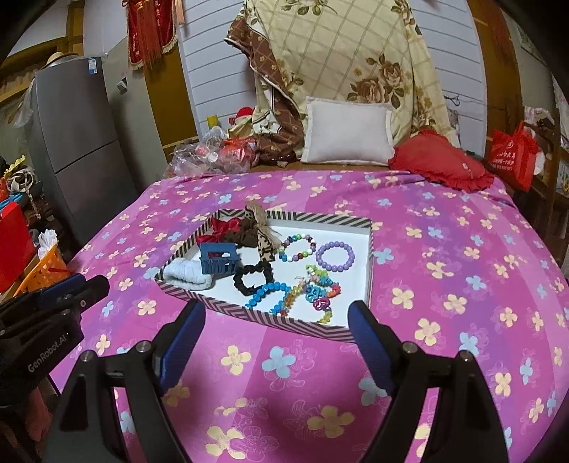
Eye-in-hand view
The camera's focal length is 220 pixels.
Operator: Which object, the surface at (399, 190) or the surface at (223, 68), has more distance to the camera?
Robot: The surface at (223, 68).
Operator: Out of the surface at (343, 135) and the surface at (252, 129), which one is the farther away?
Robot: The surface at (252, 129).
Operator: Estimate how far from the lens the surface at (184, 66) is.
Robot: 36.3 inches.
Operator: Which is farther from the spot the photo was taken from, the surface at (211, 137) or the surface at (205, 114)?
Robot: The surface at (205, 114).
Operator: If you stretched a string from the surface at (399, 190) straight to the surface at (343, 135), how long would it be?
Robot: 17.0 inches.
